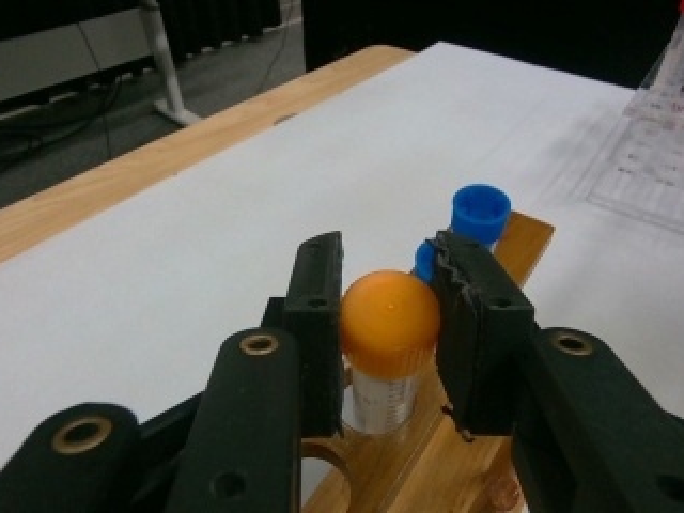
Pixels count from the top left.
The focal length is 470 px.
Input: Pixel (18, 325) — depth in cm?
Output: 25.8
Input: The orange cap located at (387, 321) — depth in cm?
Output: 8.1
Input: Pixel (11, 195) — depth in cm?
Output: 144.5
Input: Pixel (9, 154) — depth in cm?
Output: 161.4
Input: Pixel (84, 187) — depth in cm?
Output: 39.5
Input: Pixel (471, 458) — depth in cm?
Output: 18.5
